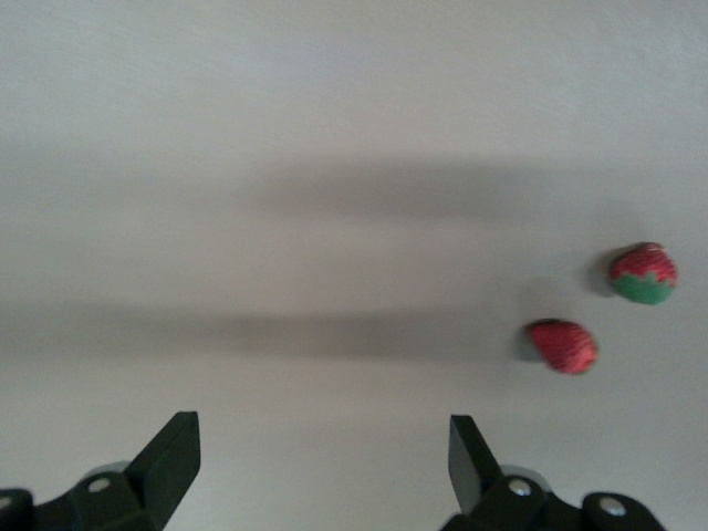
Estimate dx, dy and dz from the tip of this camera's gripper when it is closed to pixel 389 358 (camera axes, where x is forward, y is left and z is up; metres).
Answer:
(0.113, -0.032, 0.000)

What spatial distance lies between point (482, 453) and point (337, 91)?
18.1 cm

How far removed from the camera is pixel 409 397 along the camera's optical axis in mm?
288

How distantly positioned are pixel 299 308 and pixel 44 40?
0.185 metres

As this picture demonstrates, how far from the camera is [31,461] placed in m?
0.283

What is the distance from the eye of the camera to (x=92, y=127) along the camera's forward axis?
0.218 metres

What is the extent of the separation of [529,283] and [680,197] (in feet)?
0.336

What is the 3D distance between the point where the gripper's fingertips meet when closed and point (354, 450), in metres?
0.153

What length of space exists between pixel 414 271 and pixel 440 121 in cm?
8.7

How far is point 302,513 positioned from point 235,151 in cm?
26.2

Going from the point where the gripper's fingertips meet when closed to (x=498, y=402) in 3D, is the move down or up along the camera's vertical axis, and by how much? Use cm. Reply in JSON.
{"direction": "down", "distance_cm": 3.4}

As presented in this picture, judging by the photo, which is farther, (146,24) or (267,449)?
(267,449)

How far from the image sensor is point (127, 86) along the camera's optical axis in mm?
213

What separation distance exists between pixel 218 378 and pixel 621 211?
0.882 ft

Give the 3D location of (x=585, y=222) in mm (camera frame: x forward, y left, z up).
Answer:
(256, -138, 27)

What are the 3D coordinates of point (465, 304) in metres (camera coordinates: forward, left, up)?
(0.268, -0.068, -0.023)

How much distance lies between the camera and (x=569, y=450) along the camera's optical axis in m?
0.314

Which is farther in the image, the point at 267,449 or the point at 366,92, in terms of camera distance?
the point at 267,449

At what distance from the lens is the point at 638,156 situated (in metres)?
0.244

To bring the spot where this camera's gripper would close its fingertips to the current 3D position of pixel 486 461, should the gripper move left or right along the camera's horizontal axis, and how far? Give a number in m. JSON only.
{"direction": "right", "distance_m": 0.046}

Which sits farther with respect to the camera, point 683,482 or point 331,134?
point 683,482

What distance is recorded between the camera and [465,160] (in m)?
0.238

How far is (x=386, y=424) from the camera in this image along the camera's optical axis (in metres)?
0.294

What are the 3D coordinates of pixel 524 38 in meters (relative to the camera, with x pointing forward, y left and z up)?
(0.219, -0.087, 0.118)

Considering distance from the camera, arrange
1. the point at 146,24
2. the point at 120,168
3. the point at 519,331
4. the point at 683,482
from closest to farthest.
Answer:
the point at 146,24 < the point at 120,168 < the point at 519,331 < the point at 683,482

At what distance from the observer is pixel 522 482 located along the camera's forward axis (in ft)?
0.341

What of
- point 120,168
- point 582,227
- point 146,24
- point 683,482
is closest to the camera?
point 146,24
